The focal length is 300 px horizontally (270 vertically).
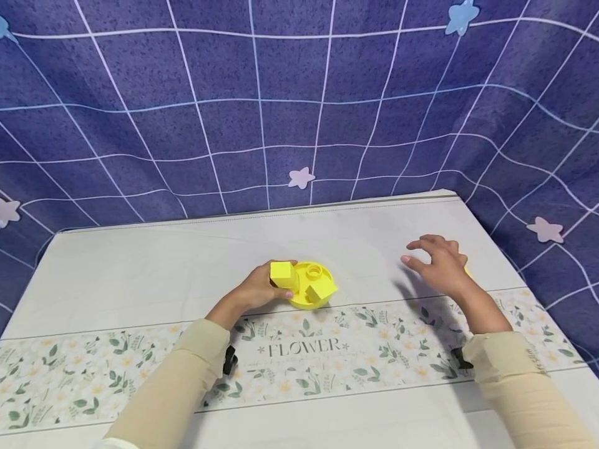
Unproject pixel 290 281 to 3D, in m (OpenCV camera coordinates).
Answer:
(-0.016, 0.111, 0.524)

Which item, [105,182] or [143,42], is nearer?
[143,42]

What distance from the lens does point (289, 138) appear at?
1.892ft

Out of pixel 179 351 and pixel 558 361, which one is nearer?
pixel 179 351

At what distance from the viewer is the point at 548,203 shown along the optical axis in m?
0.543

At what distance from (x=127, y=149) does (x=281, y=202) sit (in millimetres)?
341

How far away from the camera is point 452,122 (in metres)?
0.610

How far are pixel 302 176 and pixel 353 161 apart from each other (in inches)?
4.60

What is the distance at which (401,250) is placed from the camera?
655 millimetres

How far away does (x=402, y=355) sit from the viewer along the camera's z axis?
506 millimetres

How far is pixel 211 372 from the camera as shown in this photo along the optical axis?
0.395 m

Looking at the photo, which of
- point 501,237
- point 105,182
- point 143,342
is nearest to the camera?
point 143,342

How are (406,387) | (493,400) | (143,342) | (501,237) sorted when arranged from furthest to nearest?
(501,237)
(143,342)
(406,387)
(493,400)

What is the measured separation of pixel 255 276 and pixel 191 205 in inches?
11.28

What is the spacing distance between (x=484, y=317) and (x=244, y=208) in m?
0.527

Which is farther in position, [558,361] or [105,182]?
[105,182]

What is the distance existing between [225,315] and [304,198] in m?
0.375

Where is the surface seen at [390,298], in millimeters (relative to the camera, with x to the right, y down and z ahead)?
(176, 158, 577)

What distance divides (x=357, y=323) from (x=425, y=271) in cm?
16.6

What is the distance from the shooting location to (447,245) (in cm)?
51.5

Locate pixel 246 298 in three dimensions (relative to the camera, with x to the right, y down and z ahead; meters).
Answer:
(-0.085, 0.132, 0.476)

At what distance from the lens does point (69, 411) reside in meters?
0.460

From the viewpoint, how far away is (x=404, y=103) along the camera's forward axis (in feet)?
1.737
